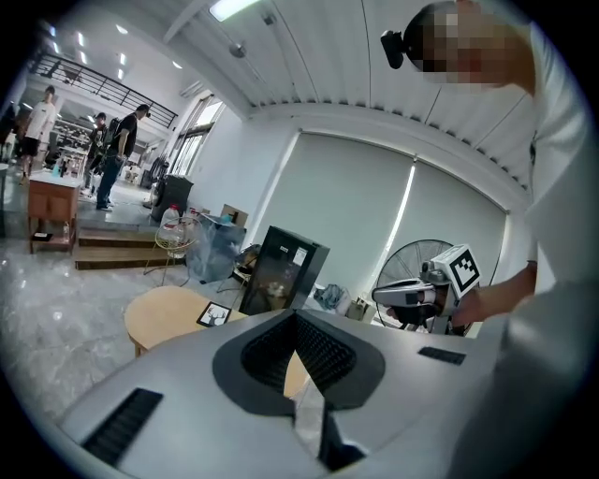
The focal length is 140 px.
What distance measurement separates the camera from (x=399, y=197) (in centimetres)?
146.4

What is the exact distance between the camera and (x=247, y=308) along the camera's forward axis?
1033mm

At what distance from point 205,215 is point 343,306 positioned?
78.32 inches

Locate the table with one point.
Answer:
(168, 313)

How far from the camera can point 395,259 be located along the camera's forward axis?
0.978m

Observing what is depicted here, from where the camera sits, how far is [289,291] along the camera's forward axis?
0.908 metres

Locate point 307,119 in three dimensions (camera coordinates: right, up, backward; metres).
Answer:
(0.140, 1.778, -1.731)

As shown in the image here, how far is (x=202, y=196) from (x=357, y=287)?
3.111 m

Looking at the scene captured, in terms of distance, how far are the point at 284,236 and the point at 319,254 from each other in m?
0.269

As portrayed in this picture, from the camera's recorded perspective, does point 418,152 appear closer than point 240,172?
Yes

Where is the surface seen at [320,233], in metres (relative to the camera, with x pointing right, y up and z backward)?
(0.289, 0.061, -1.793)

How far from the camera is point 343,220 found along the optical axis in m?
1.699

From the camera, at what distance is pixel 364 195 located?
1615 mm

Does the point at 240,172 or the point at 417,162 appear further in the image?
the point at 240,172

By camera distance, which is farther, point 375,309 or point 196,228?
point 196,228

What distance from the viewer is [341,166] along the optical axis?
67.75 inches

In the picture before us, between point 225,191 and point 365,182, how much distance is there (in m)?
2.179

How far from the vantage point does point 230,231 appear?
1.669 metres
